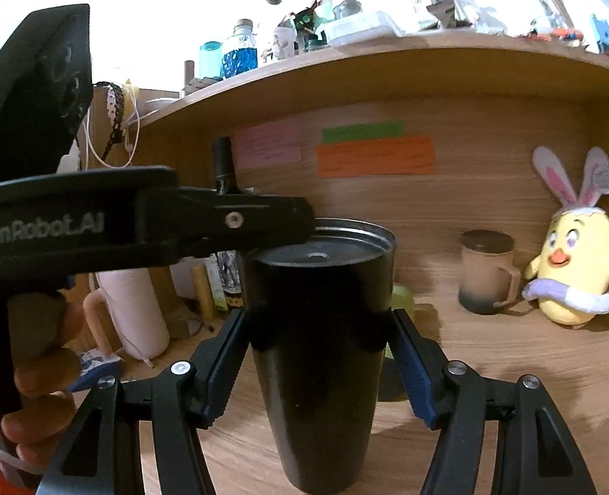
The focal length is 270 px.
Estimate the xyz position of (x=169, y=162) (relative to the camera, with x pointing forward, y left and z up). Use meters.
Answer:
(0.464, 0.266, 0.165)

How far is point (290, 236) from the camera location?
102 millimetres

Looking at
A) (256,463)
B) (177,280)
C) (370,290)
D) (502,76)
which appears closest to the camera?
(370,290)

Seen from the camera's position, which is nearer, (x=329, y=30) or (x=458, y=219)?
(x=329, y=30)

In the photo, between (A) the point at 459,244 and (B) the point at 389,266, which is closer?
(B) the point at 389,266

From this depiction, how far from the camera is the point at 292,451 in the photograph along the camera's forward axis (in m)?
0.121

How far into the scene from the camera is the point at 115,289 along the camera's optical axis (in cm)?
30.0

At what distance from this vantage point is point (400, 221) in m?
0.450

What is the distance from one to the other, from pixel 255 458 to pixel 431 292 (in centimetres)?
39.6

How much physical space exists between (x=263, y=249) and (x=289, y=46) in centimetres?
29.0

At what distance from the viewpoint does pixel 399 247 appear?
46.5 centimetres

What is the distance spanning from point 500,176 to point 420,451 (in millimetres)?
413

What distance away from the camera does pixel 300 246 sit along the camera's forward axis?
111mm

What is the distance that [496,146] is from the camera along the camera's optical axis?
33.5cm

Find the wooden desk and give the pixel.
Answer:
[565,369]

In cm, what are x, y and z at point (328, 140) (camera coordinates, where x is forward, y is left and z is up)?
(45.6, -4.2, 19.2)

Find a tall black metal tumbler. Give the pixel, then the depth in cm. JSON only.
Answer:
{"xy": [322, 351], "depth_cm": 9.2}

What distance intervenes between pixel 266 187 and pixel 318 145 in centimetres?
14.0

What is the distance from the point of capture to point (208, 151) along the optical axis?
561mm
